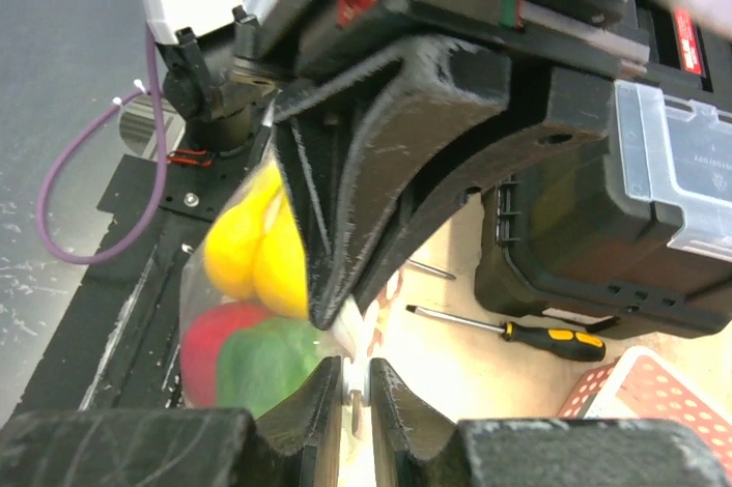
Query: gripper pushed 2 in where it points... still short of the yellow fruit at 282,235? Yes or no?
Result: Yes
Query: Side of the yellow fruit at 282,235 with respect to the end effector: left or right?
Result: Left
